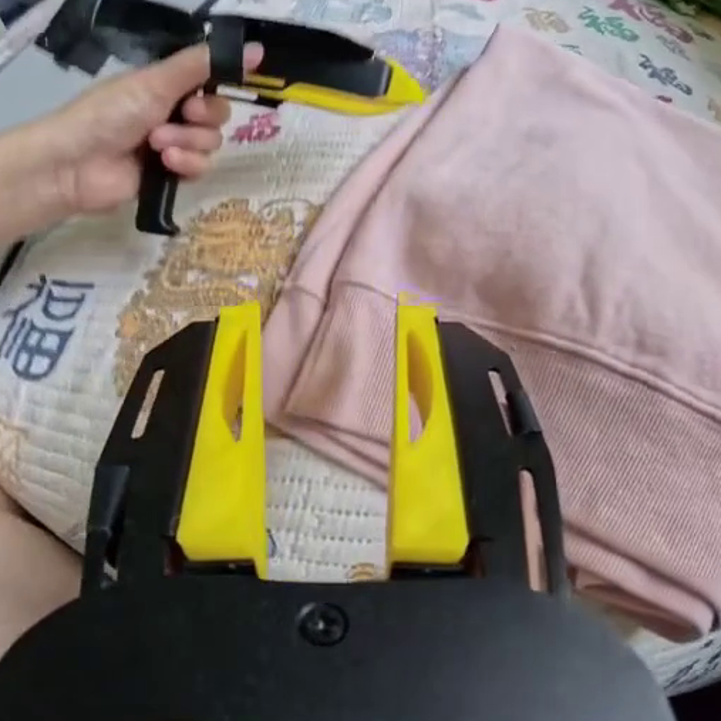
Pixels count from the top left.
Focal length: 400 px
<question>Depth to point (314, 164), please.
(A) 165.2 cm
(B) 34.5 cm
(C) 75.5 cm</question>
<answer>(B)</answer>
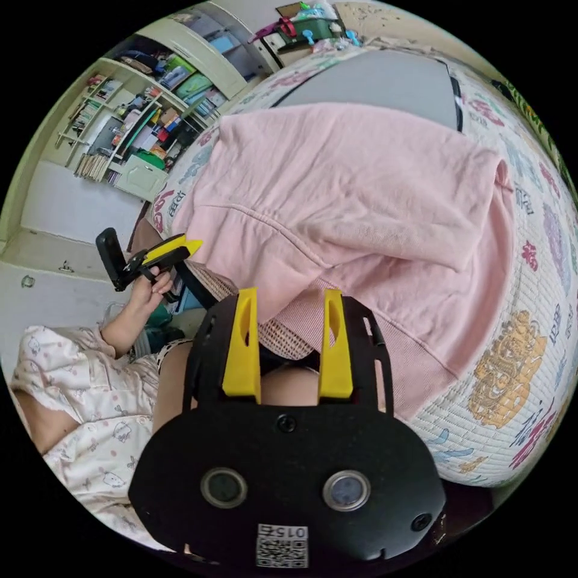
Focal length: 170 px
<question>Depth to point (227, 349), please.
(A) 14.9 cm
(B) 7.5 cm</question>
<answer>(B)</answer>
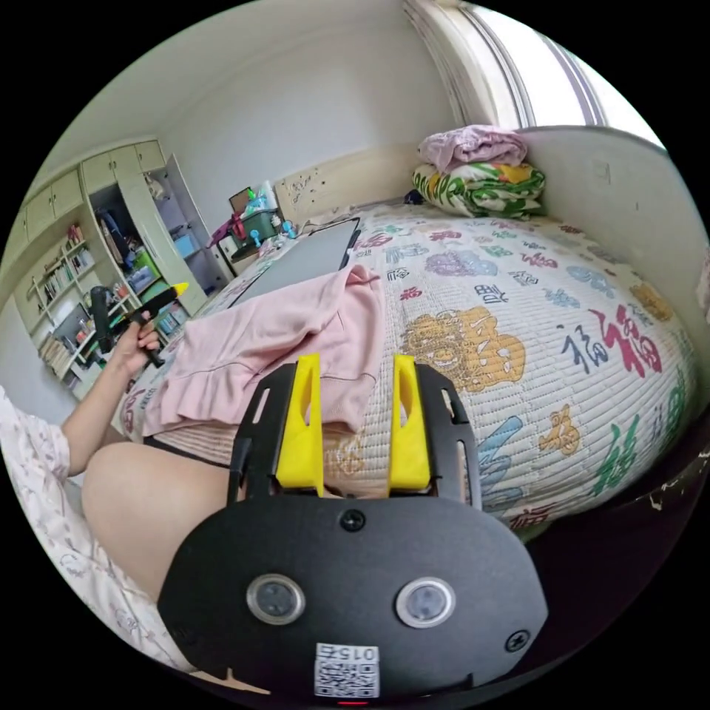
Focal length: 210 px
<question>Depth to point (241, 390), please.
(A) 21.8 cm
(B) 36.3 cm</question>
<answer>(B)</answer>
